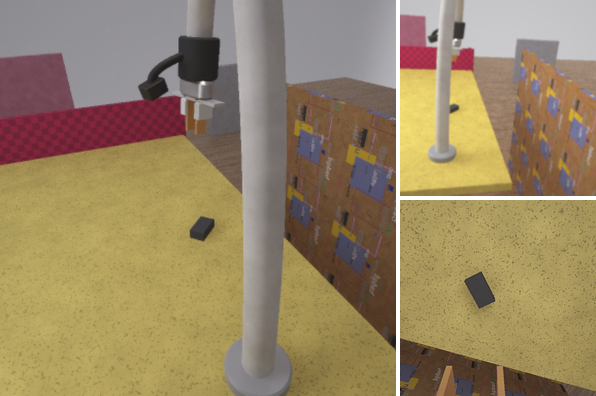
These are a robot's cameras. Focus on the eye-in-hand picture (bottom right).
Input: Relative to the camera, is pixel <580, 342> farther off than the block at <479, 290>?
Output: yes
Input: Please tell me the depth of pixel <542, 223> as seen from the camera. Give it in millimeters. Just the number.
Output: 288
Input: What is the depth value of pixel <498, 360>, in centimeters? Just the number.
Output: 36.1
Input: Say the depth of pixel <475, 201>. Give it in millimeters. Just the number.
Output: 273
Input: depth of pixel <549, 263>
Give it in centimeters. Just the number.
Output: 30.8
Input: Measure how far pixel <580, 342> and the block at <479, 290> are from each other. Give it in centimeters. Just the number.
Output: 24.4
